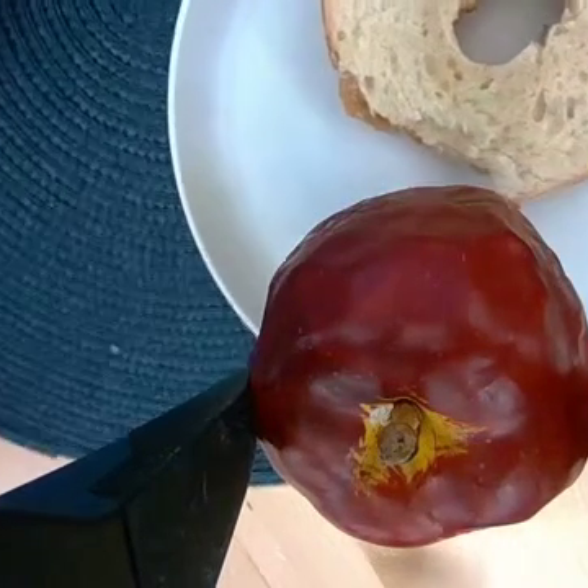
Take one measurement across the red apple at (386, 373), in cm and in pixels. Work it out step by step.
Actual span ≈ 6.3 cm
Edge pixels: (255, 405), (587, 326)
Span in pixels = sqrt((587 - 255)^2 + (405 - 326)^2) = 341 px
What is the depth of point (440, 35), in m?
0.141
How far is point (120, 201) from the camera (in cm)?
18.6
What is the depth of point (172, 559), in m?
0.070
